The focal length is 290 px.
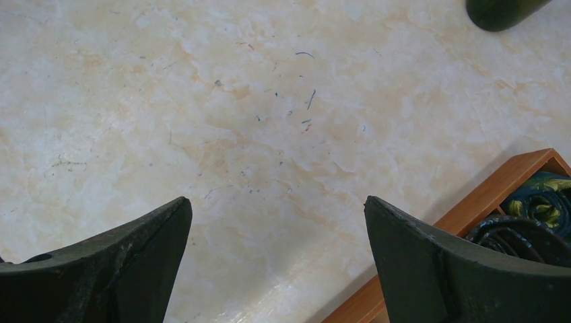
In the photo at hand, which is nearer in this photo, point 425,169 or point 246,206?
point 246,206

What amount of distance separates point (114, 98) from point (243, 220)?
18.5 cm

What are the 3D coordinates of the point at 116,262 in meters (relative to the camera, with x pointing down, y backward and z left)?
(0.028, -0.081, 0.048)

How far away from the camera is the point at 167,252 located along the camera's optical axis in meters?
0.117

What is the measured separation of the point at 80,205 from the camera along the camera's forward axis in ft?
0.927

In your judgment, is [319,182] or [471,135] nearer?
[319,182]

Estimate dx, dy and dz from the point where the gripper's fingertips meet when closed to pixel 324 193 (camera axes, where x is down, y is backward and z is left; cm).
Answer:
(1.1, -15.7, -4.5)

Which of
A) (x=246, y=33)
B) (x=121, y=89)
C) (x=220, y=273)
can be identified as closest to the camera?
(x=220, y=273)

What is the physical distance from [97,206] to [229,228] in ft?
0.430

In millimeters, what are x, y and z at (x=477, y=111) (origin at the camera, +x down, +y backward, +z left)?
(-61, -338, -224)

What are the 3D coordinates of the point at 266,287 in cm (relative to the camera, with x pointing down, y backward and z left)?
(12.2, -28.6, 1.9)

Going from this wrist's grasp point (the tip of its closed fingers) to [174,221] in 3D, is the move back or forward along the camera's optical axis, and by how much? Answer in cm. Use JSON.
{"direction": "back", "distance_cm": 2.5}

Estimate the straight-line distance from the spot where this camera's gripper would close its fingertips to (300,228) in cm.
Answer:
15.7

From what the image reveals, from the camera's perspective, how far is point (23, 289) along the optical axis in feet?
0.172

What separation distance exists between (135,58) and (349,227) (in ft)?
0.952

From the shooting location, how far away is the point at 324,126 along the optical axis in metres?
0.318

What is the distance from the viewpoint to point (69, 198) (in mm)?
283

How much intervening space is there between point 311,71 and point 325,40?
4.4 cm

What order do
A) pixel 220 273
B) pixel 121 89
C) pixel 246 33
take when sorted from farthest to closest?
pixel 246 33
pixel 121 89
pixel 220 273

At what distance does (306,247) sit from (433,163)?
0.170 meters

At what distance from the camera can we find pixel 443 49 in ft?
1.139

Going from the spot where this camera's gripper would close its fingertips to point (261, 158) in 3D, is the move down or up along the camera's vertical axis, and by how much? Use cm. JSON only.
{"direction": "up", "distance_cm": 2.6}

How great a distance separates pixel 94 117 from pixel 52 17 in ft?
0.403

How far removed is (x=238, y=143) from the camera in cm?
30.6

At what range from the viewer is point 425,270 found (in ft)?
0.287

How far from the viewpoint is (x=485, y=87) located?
0.344m
